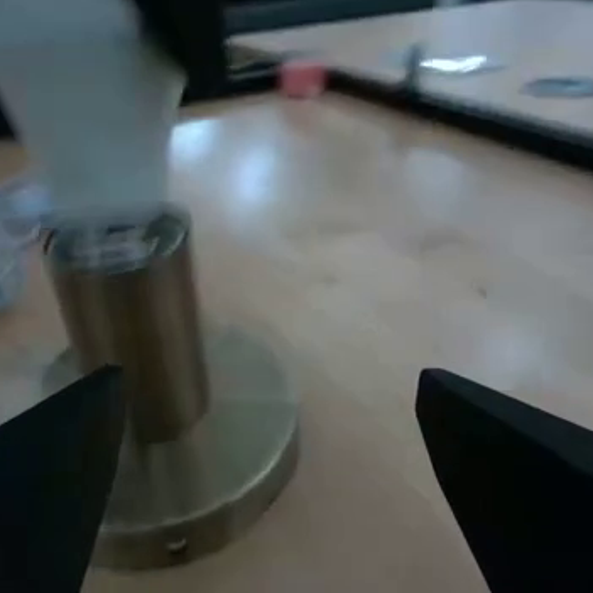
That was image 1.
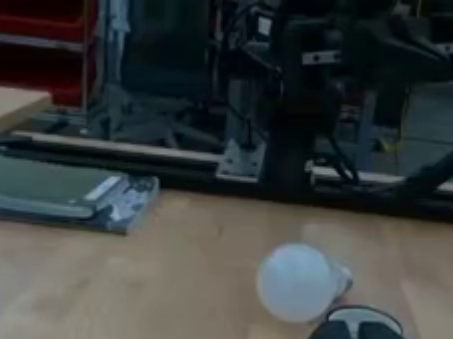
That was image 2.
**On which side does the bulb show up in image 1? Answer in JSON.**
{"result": "left"}

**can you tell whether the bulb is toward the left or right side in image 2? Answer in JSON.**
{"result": "right"}

